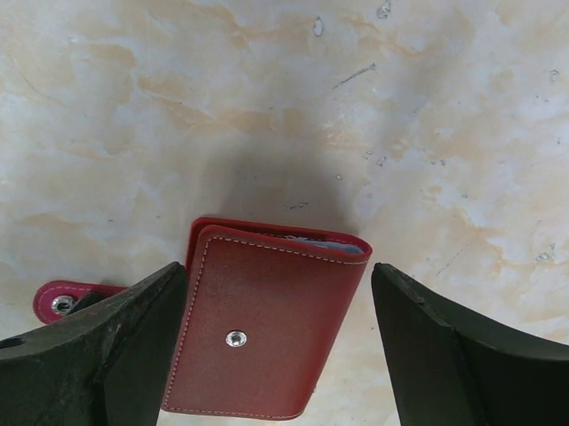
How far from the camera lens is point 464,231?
183mm

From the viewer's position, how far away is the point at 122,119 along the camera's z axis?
0.449 feet

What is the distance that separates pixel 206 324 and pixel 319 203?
68mm

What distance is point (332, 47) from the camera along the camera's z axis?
0.448 ft

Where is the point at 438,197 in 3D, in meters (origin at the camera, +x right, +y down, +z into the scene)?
(0.070, -0.007, 0.172)

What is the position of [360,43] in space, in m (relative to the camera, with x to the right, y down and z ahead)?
(0.027, -0.061, 0.137)

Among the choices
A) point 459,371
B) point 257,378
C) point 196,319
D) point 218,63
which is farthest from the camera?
point 257,378

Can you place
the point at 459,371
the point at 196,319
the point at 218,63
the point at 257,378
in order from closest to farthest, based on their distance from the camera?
the point at 459,371 < the point at 218,63 < the point at 196,319 < the point at 257,378

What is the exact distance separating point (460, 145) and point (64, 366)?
0.518ft

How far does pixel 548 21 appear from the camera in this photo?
14.4cm

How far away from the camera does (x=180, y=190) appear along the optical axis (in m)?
0.15

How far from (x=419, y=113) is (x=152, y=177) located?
108mm

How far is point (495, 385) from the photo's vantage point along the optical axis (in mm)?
63

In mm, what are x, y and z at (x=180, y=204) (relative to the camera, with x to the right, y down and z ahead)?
(-42, -3, 155)

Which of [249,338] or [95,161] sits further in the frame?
[249,338]

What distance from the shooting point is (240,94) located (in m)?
0.14

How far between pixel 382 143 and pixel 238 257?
74mm

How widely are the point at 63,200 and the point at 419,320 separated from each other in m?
0.13

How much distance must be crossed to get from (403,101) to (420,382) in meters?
0.10

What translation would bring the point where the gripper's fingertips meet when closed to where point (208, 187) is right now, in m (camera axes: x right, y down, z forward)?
(-0.029, -0.031, 0.005)

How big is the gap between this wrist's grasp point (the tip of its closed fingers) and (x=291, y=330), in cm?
3.2

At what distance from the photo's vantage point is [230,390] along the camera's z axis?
176mm

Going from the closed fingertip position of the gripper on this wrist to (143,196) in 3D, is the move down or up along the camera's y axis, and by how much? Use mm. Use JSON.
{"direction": "up", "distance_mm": 28}

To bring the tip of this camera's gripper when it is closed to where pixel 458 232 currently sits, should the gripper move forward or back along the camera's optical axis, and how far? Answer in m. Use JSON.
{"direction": "forward", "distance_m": 0.034}

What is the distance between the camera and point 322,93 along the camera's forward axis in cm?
14.3

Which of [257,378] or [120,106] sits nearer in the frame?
[120,106]

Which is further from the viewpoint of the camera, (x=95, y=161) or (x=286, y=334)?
(x=286, y=334)
